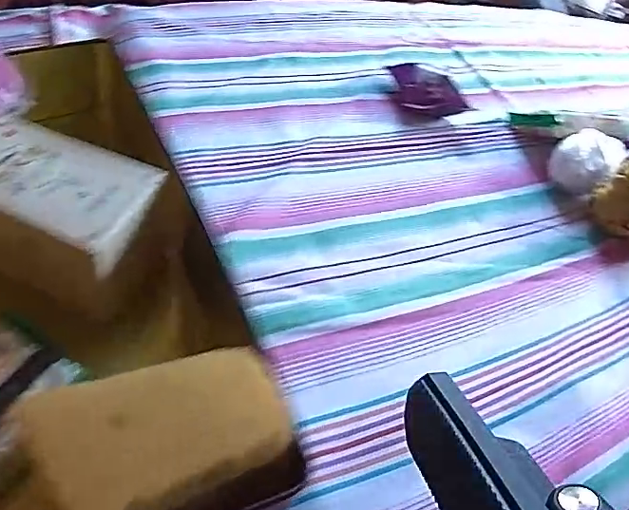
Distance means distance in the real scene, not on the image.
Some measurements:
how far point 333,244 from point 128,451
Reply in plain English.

approx 7.1 inches

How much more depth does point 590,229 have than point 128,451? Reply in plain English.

8.6 inches.

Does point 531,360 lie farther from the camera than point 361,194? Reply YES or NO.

NO

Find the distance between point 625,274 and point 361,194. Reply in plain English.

approx 7.3 inches

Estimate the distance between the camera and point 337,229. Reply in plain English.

Approximately 12.6 inches.

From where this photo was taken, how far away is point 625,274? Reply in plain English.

Approximately 13.7 inches.

